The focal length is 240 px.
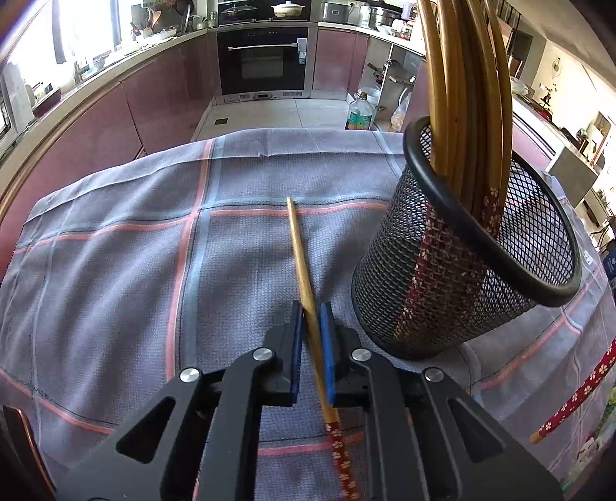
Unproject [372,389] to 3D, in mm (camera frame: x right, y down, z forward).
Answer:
(19, 44, 63)

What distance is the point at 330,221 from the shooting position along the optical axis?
6.57 inches

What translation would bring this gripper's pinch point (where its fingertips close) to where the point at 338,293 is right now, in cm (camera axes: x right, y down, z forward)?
(1.7, -0.8, 1.0)

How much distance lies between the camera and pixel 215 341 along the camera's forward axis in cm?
11.8

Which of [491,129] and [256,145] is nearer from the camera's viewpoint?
[491,129]

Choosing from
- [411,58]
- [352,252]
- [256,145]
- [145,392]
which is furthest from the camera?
[411,58]

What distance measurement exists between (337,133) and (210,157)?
0.133m

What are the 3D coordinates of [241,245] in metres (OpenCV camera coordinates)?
(-0.045, -0.002, 0.151)

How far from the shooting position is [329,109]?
5.953ft

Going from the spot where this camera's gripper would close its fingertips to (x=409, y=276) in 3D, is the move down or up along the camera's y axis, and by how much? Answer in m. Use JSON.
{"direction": "up", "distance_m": 0.023}

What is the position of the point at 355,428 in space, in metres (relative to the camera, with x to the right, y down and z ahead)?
(0.024, 0.094, 0.096)

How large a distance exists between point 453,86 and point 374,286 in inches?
3.94

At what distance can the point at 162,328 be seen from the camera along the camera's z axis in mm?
115

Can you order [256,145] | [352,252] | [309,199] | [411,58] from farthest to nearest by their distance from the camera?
[411,58] → [256,145] → [309,199] → [352,252]

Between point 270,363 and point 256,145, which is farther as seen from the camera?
point 256,145

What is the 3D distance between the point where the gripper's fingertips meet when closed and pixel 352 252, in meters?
0.050

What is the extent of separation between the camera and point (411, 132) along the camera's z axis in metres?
0.073

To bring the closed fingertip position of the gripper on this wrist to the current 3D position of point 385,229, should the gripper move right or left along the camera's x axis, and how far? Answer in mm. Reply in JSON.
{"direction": "right", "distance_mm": 36}

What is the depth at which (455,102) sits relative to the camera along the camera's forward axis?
0.221 feet

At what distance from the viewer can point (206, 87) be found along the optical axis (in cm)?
153.9

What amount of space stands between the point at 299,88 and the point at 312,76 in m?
0.175

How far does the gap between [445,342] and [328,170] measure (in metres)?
0.163

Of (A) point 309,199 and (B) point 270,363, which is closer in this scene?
(B) point 270,363

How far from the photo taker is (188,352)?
111mm

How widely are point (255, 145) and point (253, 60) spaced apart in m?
2.049

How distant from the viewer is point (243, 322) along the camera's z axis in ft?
0.414

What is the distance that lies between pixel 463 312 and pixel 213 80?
2315mm
